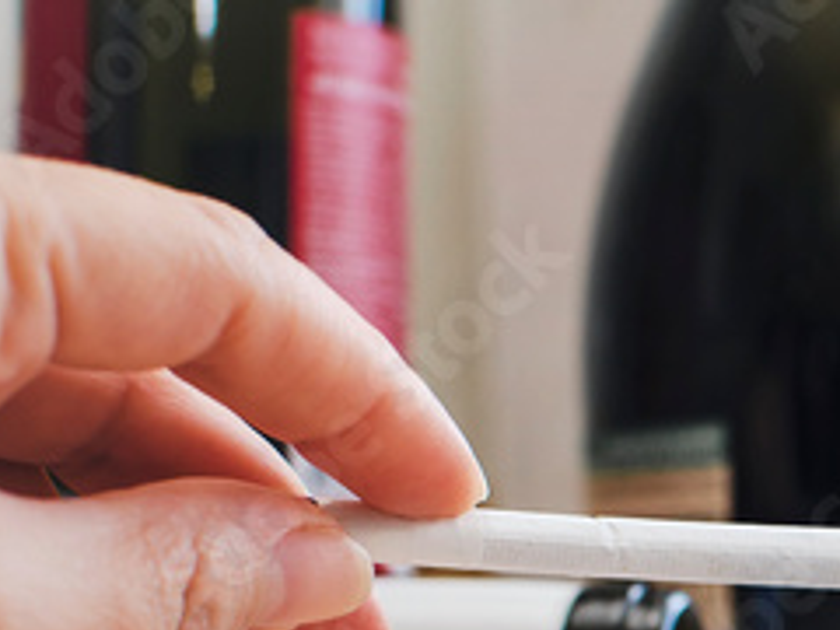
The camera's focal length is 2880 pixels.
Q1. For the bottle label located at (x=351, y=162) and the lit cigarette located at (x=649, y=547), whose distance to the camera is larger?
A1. The bottle label.

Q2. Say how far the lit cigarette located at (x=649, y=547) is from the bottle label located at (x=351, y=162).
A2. Roughly 22.3 centimeters.

